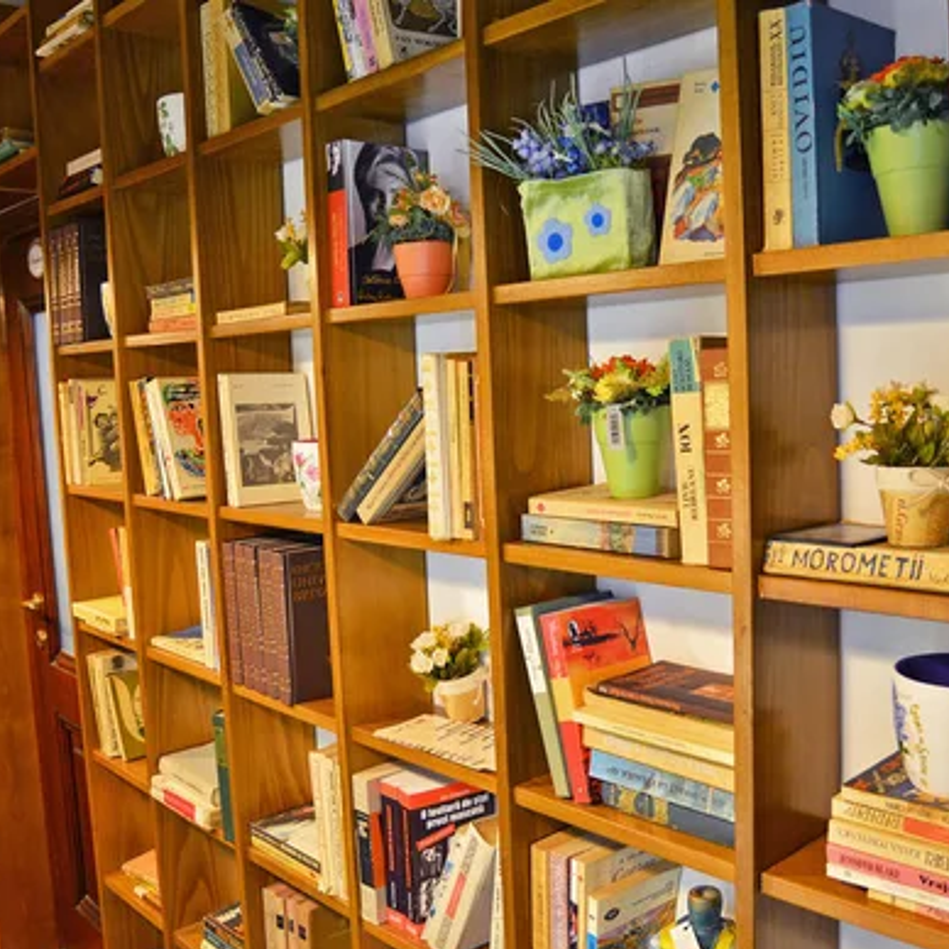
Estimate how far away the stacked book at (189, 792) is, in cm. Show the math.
Opposite edges: (208, 742), (208, 832)
Physical size ≈ 19.5 cm
Size in the image = 832 - 742 = 90 px
Focal length ≈ 1140 px
Depth = focal length · physical size / size in the image = 1140 · 19.5 / 90 = 247.0 cm
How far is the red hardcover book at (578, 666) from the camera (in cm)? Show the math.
Opposite edges: (559, 610), (590, 803)
Physical size ≈ 27.2 cm
Size in the image = √((590 - 559)² + (803 - 610)²) = 195 px
Depth = focal length · physical size / size in the image = 1140 · 27.2 / 195 = 159.0 cm
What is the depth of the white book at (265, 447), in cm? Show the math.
Opposite edges: (265, 372), (265, 506)
Physical size ≈ 25.7 cm
Size in the image = 506 - 372 = 134 px
Depth = focal length · physical size / size in the image = 1140 · 25.7 / 134 = 218.6 cm
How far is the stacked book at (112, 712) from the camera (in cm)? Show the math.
Opposite edges: (109, 650), (124, 761)
Physical size ≈ 27.5 cm
Size in the image = √((124 - 109)² + (761 - 650)²) = 112 px
Depth = focal length · physical size / size in the image = 1140 · 27.5 / 112 = 279.9 cm
